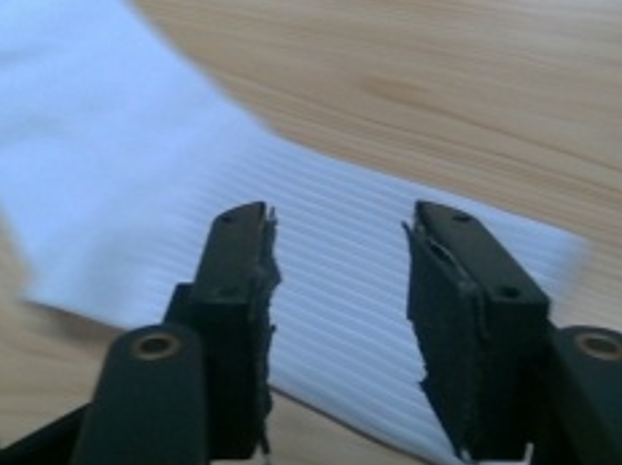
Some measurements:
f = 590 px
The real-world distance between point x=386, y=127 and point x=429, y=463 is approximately 4.0 inches.
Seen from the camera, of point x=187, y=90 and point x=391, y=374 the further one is point x=187, y=90.
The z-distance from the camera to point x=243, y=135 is 7.6 inches.
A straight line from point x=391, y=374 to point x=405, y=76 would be 3.9 inches long.
